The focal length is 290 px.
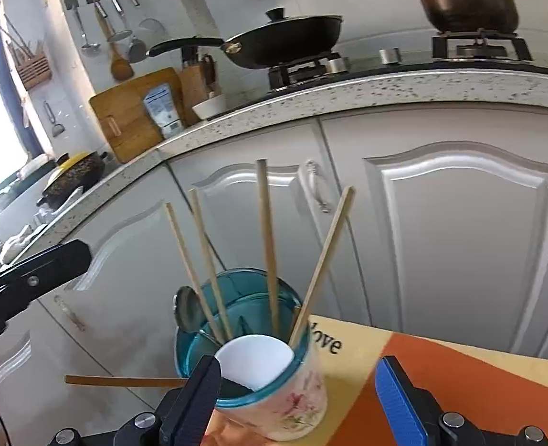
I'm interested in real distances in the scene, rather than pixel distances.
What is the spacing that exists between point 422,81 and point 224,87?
89.1cm

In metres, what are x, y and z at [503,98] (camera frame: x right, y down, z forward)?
(0.276, -0.178, 0.264)

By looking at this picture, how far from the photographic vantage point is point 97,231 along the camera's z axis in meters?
0.589

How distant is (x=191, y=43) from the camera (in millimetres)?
549

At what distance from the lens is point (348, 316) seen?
2.368 ft

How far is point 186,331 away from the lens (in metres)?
0.239

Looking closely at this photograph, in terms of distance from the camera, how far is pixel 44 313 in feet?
1.551

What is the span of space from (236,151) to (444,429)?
59.0cm

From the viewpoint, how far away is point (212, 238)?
842mm

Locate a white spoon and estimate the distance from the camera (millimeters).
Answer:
[256,361], 177 millimeters

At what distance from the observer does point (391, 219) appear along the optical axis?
1.625 ft

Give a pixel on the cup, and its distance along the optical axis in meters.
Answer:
(287, 406), 0.192 meters

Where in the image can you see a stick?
(124, 381)

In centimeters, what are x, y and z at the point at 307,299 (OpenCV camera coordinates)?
(2.2, 5.1, 19.1)

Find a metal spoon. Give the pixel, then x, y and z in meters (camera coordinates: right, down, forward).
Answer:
(191, 310), at (-0.075, 0.076, 0.248)

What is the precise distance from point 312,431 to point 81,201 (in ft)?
2.004

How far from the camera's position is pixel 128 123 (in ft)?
2.900

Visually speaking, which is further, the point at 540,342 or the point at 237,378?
the point at 540,342

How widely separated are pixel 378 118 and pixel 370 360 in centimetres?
33.8

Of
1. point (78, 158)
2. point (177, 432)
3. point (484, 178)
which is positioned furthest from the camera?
point (78, 158)

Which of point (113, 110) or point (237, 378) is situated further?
point (113, 110)
